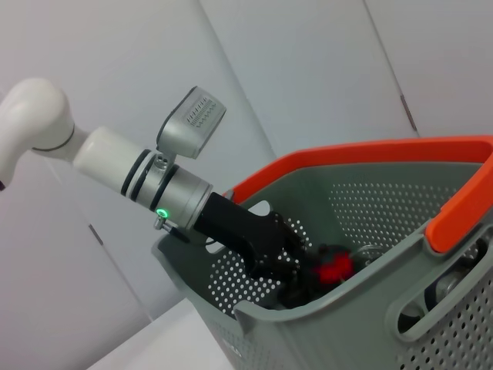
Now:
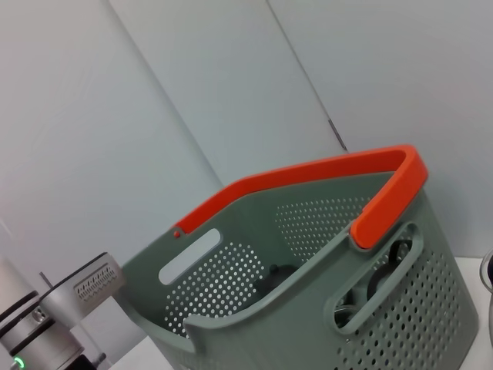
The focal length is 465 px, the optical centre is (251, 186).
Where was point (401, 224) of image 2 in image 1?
[481, 226]
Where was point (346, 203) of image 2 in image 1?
[412, 189]
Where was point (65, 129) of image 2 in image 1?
[120, 84]
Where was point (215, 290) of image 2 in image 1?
hidden
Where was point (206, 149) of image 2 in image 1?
[260, 114]
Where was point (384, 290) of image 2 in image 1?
[453, 298]
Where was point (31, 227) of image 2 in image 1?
[83, 180]
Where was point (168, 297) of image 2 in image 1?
[213, 265]
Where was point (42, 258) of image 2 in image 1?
[92, 211]
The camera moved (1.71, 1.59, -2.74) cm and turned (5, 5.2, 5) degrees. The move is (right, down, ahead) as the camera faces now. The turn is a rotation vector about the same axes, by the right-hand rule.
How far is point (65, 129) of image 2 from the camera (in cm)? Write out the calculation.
Same point in image 1: (120, 84)
Lens distortion: small
Corrected for the turn = (120, 84) rotated by (-5, -5.2, -5) degrees = (69, 137)
Shift in y = 137 − 129 = 8 px, too small to triangulate
Depth ≈ 81.0 cm
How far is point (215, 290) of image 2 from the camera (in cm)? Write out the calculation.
Same point in image 1: hidden, so can't triangulate
Depth ≈ 65.3 cm
